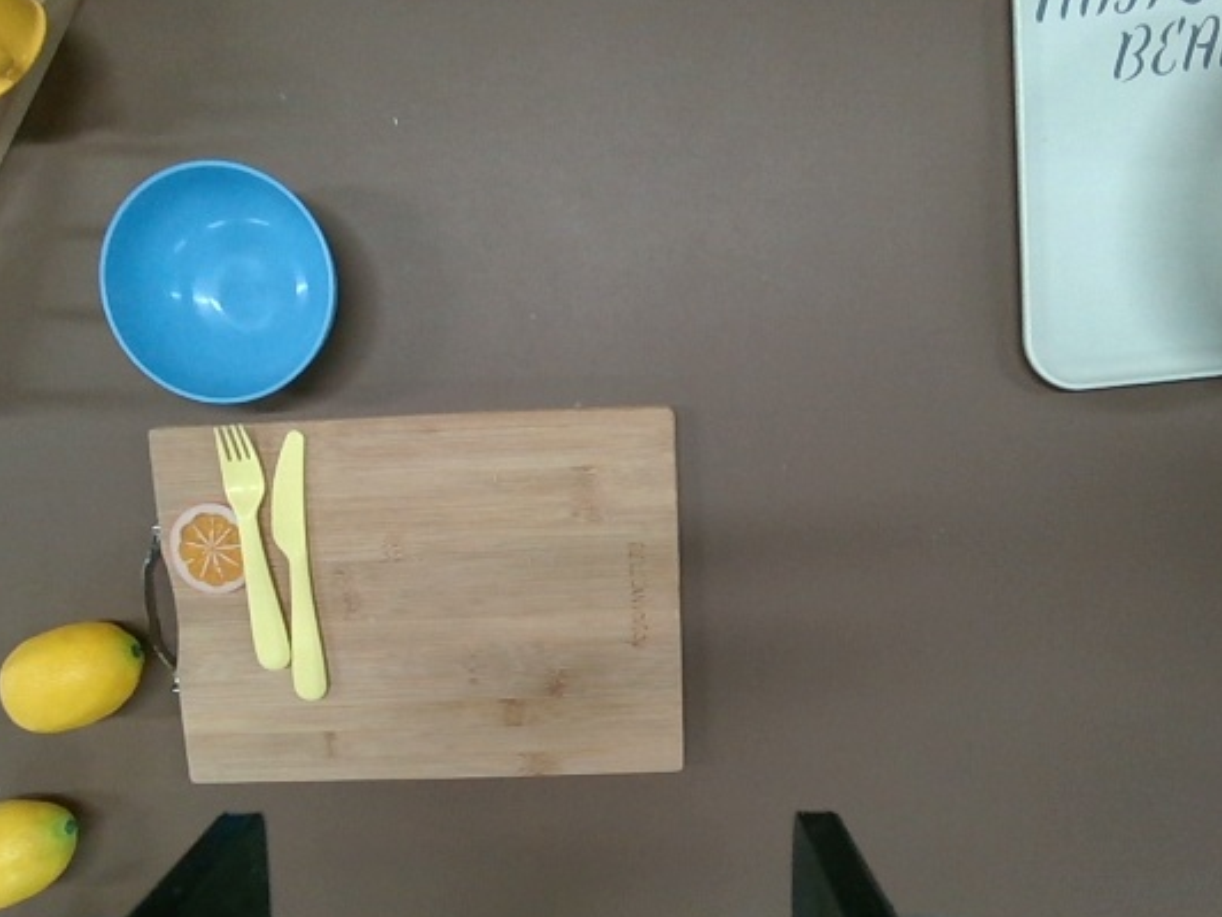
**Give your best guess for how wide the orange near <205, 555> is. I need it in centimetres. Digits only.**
4.5

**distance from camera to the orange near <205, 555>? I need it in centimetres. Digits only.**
56.0

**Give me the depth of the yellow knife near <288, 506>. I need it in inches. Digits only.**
21.9

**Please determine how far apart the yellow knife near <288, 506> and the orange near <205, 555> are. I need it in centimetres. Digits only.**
6.2

